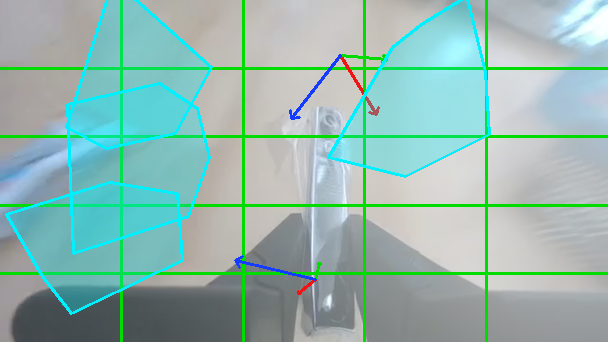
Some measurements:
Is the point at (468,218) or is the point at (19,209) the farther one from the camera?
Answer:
point at (468,218)
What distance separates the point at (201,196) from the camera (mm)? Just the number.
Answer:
178
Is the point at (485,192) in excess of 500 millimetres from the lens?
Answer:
No
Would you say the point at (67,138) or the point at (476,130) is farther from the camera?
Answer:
point at (476,130)
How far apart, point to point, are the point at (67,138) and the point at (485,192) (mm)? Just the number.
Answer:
297
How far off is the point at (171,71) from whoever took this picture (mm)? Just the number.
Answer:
226
